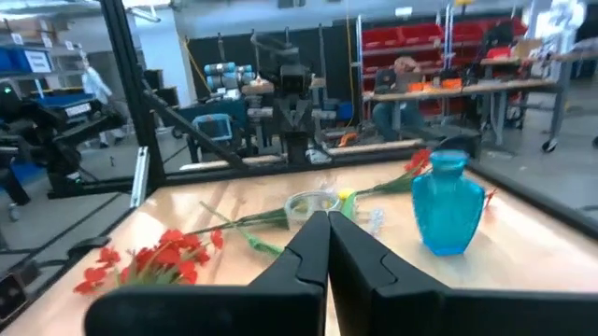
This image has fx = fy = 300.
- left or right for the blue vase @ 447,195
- right
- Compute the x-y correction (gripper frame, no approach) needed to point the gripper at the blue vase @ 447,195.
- right: 16 centimeters; down: 10 centimeters
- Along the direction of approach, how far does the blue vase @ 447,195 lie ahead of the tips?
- 23 centimeters
